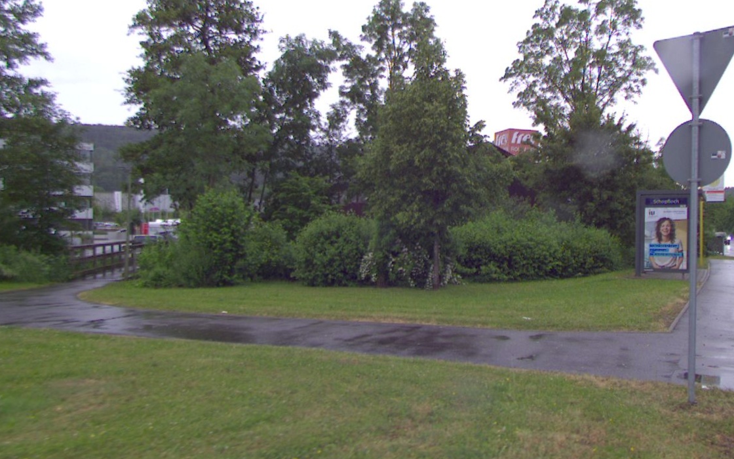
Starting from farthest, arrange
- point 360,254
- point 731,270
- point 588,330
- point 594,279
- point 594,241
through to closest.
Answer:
1. point 594,241
2. point 731,270
3. point 360,254
4. point 594,279
5. point 588,330

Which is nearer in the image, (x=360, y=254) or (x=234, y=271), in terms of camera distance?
(x=360, y=254)

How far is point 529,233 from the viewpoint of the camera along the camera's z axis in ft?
71.3

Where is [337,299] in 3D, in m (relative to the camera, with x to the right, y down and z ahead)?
(-0.64, 1.55, 14.91)

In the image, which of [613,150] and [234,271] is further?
[613,150]

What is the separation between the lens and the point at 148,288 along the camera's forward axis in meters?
19.2

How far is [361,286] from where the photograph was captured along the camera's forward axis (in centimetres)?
1880

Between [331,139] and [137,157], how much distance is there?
404 inches

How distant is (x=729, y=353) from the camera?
8555 millimetres

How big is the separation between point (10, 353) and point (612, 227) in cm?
2245

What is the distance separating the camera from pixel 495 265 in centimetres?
2098

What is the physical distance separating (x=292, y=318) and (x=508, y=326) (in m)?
4.20

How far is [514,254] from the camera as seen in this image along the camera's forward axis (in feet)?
70.6

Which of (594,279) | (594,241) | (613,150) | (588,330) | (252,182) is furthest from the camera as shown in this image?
(252,182)

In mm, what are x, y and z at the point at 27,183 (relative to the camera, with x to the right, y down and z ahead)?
(-15478, -2028, 31088)

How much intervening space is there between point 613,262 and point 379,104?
10798 mm

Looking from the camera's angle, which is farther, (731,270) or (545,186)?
(545,186)

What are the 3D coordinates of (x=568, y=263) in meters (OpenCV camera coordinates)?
(7.21, 1.19, 22.71)

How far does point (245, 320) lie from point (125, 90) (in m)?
23.0

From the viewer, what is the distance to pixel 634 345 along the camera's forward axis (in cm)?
907

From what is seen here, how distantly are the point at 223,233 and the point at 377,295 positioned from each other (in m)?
6.70

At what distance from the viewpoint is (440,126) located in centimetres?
1677

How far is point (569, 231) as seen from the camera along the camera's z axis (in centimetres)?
2324
